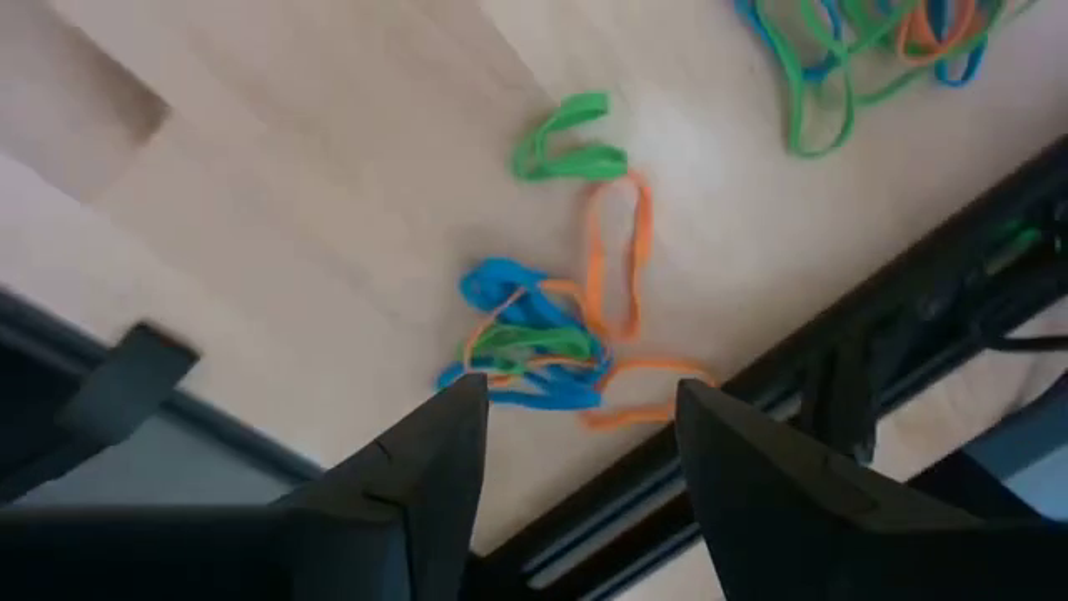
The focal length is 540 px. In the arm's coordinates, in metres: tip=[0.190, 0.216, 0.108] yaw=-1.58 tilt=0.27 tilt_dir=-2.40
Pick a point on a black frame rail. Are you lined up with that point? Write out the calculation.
Black frame rail: at (868, 318)
Going straight down, the gripper lands at: (508, 196)
Offset right in the picture: about 0.163 m
Offset up in the picture: about -0.063 m
Picture right, in the arm's axes = (cos(yaw), sin(yaw)) = (cos(-1.58), sin(-1.58)) = (-0.009, -1.000)
Picture up, in the arm's axes = (-sin(yaw), cos(yaw)) = (1.000, -0.009)
Move = offset right * picture right + offset up * picture up = 0.163 * (-0.009, -1.000) + (-0.063) * (1.000, -0.009) = (-0.064, -0.162) m
New position = tip + move = (0.190, 0.216) + (-0.064, -0.162) = (0.126, 0.054) m
Distance to move = sqrt((-0.064)^2 + (-0.162)^2) = 0.174 m
Lined up (within 0.02 m)? 0.174 >= 0.02, so no
